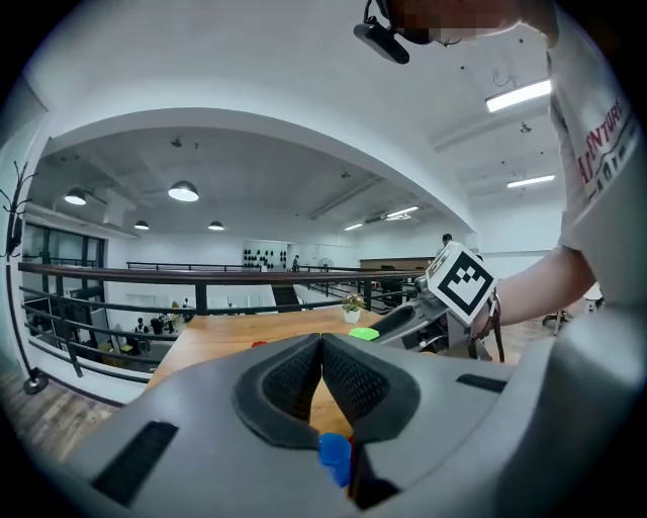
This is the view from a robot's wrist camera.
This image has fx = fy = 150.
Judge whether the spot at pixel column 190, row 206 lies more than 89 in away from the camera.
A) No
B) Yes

B

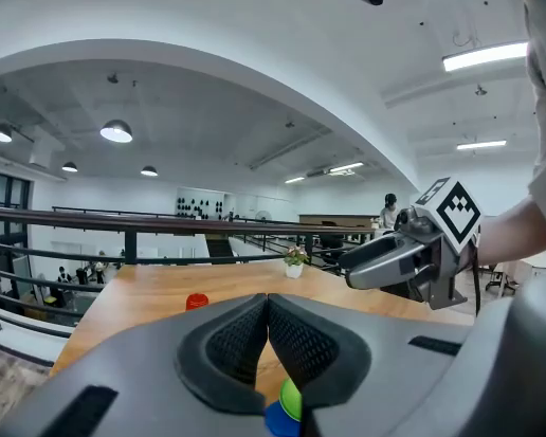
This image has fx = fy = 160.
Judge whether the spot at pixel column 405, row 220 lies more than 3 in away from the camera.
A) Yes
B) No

A

